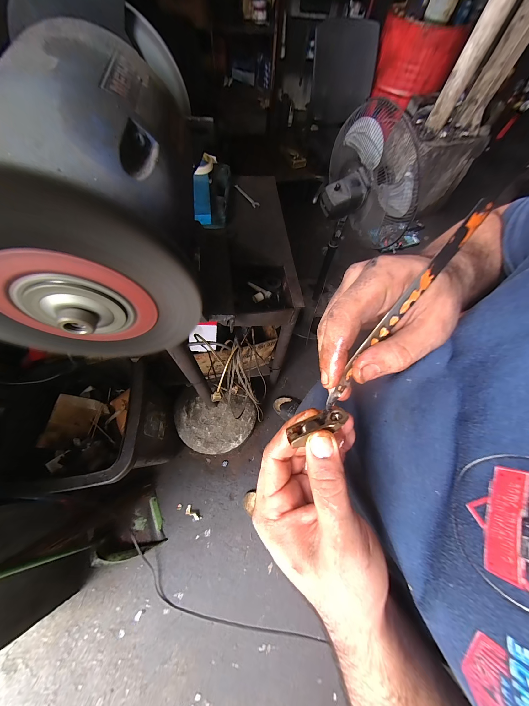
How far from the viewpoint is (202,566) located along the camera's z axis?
1075mm

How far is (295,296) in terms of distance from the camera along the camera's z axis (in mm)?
655

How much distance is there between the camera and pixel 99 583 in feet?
3.43

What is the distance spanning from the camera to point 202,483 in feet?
3.88

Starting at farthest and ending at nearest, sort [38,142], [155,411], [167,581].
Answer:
1. [167,581]
2. [155,411]
3. [38,142]

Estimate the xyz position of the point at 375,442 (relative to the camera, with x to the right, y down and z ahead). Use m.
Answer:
(0.104, 0.083, 0.218)

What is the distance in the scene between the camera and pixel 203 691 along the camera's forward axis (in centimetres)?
96.0

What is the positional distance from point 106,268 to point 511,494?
25.8cm

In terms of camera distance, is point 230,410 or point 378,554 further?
point 230,410

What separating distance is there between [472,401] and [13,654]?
191.6 cm

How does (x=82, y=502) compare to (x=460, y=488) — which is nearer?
(x=460, y=488)

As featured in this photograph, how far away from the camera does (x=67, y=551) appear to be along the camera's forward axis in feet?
2.69

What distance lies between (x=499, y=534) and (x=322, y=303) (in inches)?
58.68

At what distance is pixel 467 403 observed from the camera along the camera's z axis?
177mm

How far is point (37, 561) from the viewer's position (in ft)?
2.35

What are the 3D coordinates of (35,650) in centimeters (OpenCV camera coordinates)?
(-96.9, 125.6, 99.1)

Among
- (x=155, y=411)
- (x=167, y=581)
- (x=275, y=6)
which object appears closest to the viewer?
(x=155, y=411)

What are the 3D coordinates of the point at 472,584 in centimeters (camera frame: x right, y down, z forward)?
(11.7, 13.0, 13.2)

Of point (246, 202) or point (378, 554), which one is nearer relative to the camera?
point (378, 554)

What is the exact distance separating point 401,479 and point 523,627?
8.9 centimetres

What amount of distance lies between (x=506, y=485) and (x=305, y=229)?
7.240 ft

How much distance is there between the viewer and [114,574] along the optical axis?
1061 mm

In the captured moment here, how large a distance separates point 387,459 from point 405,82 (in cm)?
280.6
